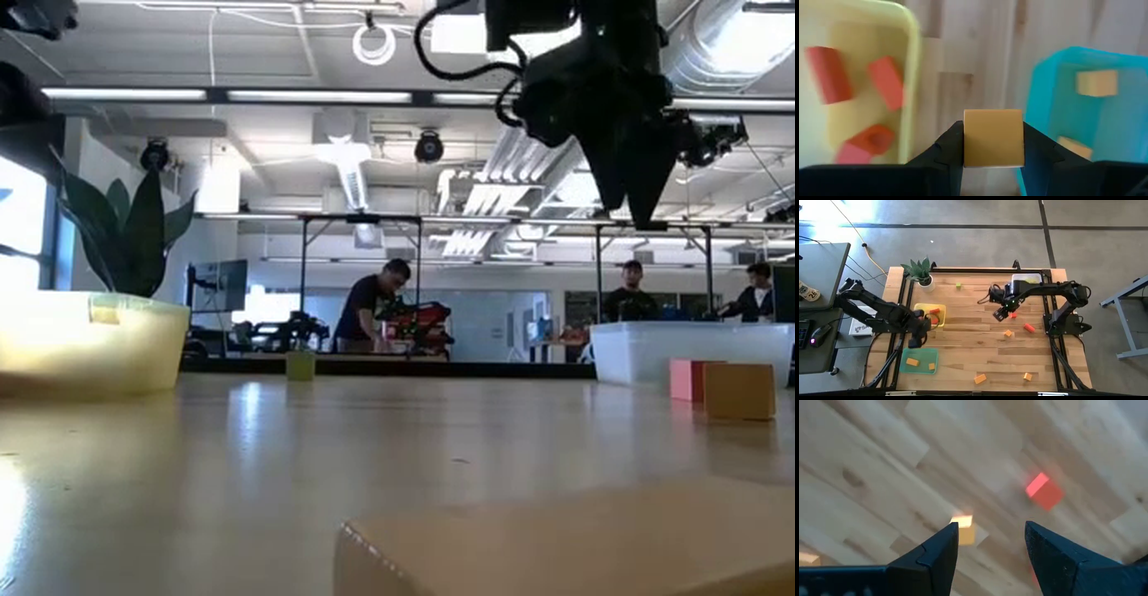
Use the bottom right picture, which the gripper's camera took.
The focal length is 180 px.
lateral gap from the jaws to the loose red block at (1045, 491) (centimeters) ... right by 7.0
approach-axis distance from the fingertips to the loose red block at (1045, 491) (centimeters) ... 10.3
